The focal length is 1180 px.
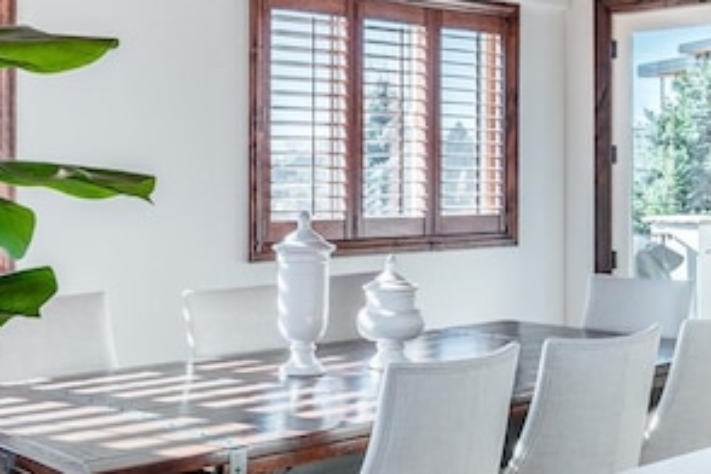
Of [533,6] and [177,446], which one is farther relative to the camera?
[533,6]

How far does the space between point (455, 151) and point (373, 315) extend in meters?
2.77

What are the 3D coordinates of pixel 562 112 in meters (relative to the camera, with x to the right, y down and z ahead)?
(1.17, -0.70, 6.63)

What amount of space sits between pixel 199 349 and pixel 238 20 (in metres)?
1.88

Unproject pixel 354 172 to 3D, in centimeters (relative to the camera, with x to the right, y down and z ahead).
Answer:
(-1, -31, 565)

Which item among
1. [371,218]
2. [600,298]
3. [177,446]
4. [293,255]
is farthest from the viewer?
[371,218]

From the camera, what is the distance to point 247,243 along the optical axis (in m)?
5.27

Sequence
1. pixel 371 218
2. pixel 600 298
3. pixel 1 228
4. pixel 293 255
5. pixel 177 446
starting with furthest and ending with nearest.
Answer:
1. pixel 371 218
2. pixel 600 298
3. pixel 293 255
4. pixel 177 446
5. pixel 1 228

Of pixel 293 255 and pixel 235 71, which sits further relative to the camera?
pixel 235 71

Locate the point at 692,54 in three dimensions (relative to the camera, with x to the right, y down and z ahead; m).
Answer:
(1.75, -0.95, 6.07)

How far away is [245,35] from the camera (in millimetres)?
5231

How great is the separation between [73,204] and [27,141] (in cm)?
33

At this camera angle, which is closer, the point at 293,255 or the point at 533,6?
the point at 293,255

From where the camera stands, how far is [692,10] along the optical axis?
607 centimetres

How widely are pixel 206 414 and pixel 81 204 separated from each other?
213cm

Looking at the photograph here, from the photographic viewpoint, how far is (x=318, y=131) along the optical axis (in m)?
5.51

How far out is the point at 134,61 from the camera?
4.86m

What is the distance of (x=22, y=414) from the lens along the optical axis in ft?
9.49

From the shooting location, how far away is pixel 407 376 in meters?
2.36

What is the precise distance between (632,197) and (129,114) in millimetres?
2868

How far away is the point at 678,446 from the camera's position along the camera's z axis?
3.31m

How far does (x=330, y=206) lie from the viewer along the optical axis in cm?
556

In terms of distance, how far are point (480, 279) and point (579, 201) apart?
80 centimetres
